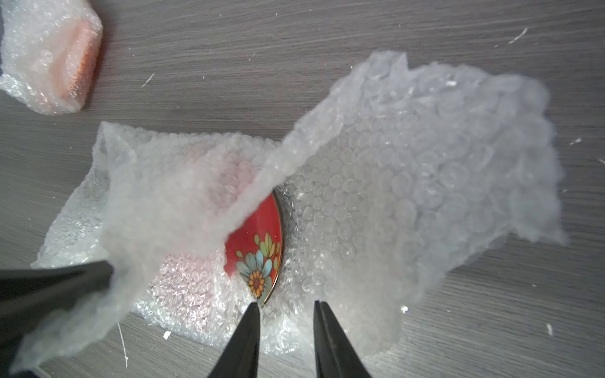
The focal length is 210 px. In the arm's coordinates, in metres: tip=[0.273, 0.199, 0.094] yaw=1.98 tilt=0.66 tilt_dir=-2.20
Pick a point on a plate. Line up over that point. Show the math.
Plate: pixel (258, 238)
Where the gripper would land: (326, 275)
Gap right in the image ≈ -0.044 m
Gap up in the image ≈ 0.024 m
Image right, in the arm's axes = (cos(yaw), sin(yaw)) = (cos(1.98), sin(1.98)) = (-0.398, 0.917)
Image up, in the arm's axes = (-sin(yaw), cos(yaw)) = (-0.917, -0.398)
Move = gap right × image right + gap up × image up = -0.044 × (-0.398, 0.917) + 0.024 × (-0.917, -0.398) = (-0.004, -0.050) m
Goal = tip + move = (0.273, 0.199) + (-0.004, -0.050) = (0.269, 0.149) m
Distance to move = √((-0.004)² + (-0.050)²) = 0.050 m
Lined up before moving (within 0.02 m)? 0.050 ≥ 0.02, so no
